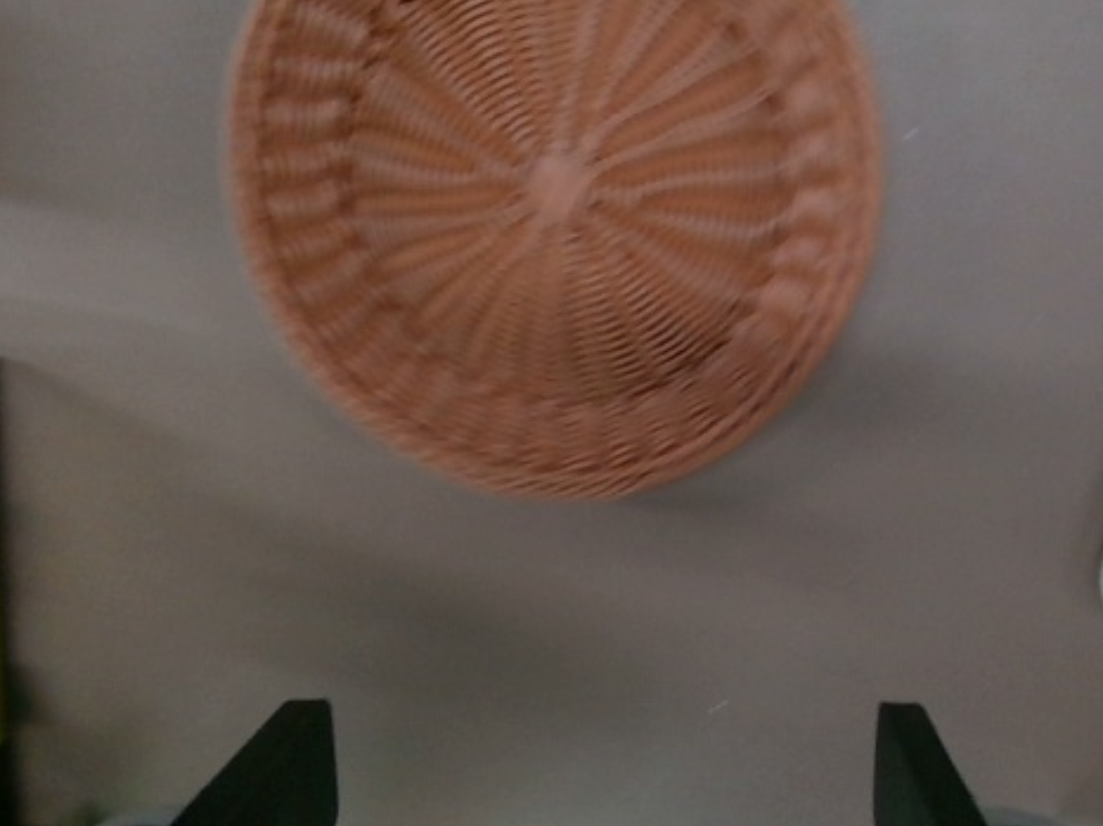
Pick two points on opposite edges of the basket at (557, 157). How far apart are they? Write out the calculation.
Real size ≈ 28.8 cm
Opposite edges: (233, 169), (879, 169)
Size in the image = 879 - 233 = 646 px
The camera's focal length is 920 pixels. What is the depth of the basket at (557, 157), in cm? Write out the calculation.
Depth = focal length * real size / size in the image = 920 * 28.8 / 646 = 41.0 cm
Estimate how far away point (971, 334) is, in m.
0.455
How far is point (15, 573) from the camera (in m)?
0.559
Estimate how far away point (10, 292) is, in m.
0.508
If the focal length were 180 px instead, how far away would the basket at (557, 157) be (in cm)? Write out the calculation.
Depth = focal length * real size / size in the image = 180 * 28.8 / 646 = 8.0 cm
